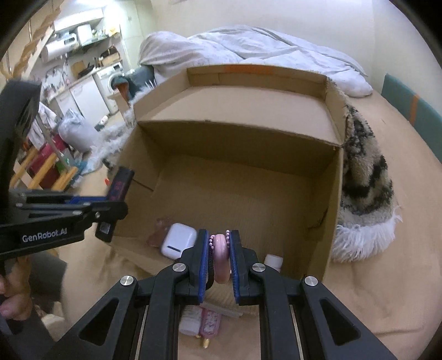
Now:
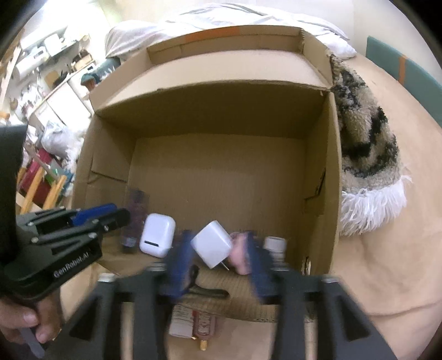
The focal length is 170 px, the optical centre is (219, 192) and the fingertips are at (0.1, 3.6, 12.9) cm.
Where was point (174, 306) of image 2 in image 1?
[186, 306]
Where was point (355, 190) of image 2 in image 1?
[350, 225]
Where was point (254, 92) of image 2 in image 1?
[282, 139]
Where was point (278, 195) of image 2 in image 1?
[287, 223]
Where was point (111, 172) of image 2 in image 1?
[141, 179]
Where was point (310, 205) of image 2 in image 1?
[312, 234]
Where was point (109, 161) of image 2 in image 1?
[141, 169]
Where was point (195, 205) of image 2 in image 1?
[217, 221]
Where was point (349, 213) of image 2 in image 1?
[343, 242]
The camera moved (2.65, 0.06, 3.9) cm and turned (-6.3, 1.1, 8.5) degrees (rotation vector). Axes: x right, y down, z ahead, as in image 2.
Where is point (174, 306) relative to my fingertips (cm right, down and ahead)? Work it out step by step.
In image 1: (186, 306)
Lens distortion: too large to triangulate
Depth ≈ 16.7 cm
Right of the camera ≈ -5.5 cm
Down from the camera ≈ 13.8 cm
From the fingertips = (right, down, depth) − fingertips = (-5.5, 13.8, 16.7) − (0.1, 3.6, 12.9) = (-5.6, 10.2, 3.8) cm
If I closed now, would that point be between the fingertips? no
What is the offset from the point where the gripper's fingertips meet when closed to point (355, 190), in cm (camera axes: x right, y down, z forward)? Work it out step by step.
In image 1: (350, 225)
Lens distortion: too large to triangulate
Depth ≈ 15.4 cm
Right of the camera ≈ 16.1 cm
Down from the camera ≈ -0.1 cm
From the fingertips = (right, down, depth) − fingertips = (16.1, -0.1, 15.4) − (0.1, 3.6, 12.9) = (16.0, -3.7, 2.5) cm
If I closed now, would that point be between the fingertips? no
